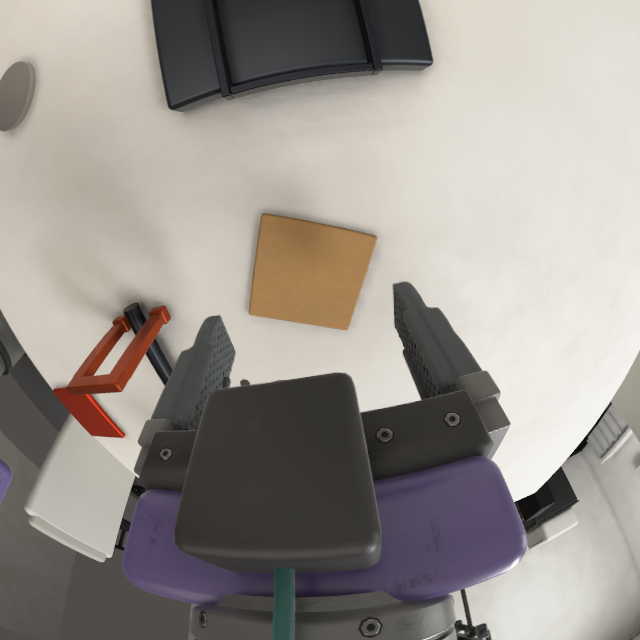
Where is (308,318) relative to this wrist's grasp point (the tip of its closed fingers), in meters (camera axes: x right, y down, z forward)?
(-0.003, -0.001, 0.062)

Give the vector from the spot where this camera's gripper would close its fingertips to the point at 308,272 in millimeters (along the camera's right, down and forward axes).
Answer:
(-2, -33, 41)

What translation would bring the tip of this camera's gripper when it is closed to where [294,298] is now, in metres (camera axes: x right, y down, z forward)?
(-0.013, -0.016, 0.052)

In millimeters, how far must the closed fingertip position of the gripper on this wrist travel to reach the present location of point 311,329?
75

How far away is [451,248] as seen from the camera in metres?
0.197

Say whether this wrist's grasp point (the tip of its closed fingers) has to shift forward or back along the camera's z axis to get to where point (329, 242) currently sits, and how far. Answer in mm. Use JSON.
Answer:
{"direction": "forward", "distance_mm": 30}

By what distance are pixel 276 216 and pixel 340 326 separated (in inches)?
3.86

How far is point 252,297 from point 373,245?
95 millimetres

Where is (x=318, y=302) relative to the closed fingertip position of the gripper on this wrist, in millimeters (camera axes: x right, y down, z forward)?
(5, -13, 55)

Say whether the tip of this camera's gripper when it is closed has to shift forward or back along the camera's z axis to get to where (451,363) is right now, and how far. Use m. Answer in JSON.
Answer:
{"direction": "back", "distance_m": 0.066}

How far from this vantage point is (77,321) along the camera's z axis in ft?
0.708

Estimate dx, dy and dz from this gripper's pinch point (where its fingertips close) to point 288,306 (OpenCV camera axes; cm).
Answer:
(-1.7, -1.0, 5.6)

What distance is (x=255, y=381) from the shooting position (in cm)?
26.3

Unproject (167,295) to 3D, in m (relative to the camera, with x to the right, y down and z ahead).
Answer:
(-0.123, -0.020, 0.208)

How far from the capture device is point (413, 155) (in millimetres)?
160

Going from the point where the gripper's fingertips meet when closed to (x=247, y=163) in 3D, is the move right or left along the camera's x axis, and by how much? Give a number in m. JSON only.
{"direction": "left", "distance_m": 0.040}

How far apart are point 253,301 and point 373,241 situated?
0.319ft

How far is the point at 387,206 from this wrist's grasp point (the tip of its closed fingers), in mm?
95

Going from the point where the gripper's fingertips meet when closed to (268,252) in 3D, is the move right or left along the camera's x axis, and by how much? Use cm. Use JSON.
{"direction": "left", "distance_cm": 2.9}

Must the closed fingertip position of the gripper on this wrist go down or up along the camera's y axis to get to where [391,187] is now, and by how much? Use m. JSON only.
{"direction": "up", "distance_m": 0.088}
